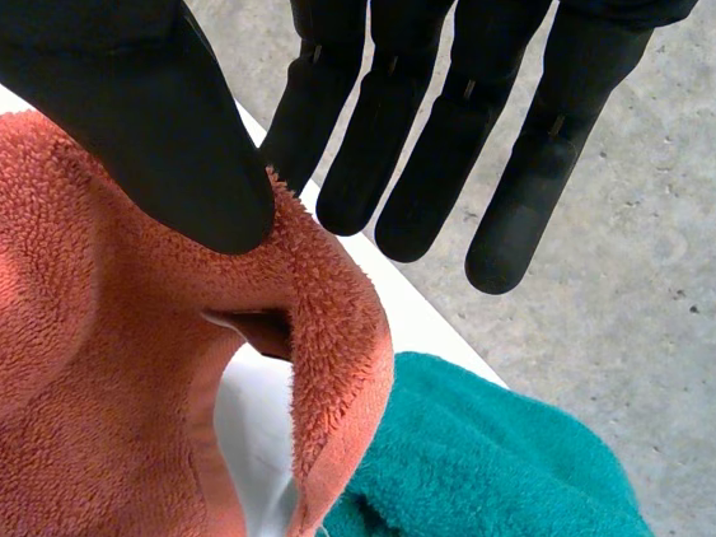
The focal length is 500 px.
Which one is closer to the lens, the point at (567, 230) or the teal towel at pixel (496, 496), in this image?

Pretty sure it's the teal towel at pixel (496, 496).

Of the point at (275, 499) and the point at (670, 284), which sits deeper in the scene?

The farther one is the point at (670, 284).

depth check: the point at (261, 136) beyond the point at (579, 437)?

yes

